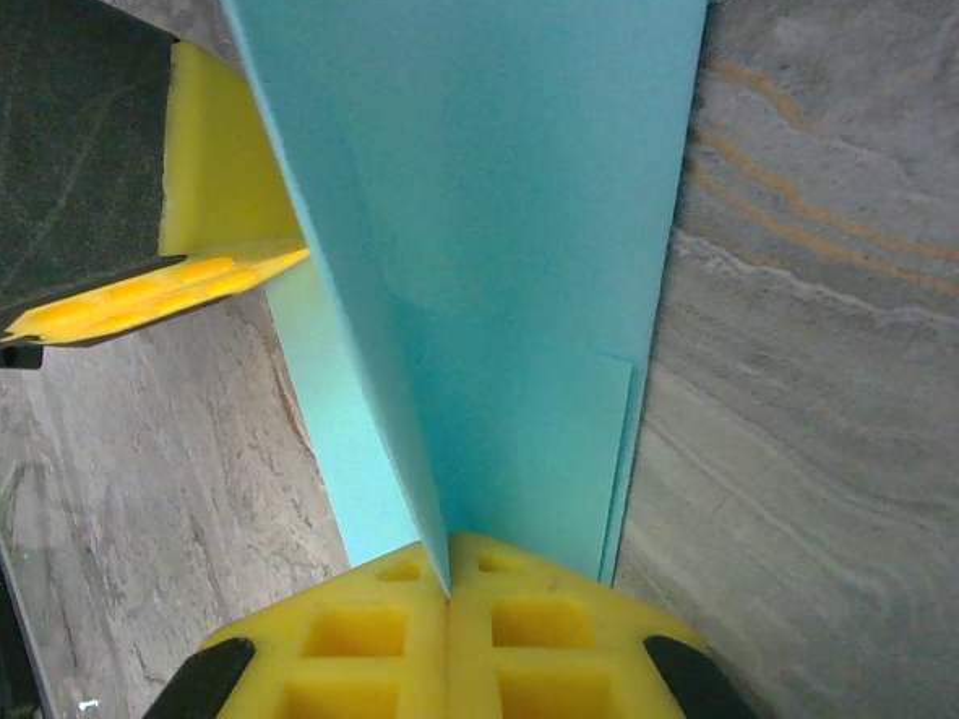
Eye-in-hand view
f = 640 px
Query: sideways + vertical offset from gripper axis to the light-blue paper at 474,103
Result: 4 millimetres to the right / 62 millimetres up.
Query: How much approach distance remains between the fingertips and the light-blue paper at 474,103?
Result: Approx. 30 millimetres.
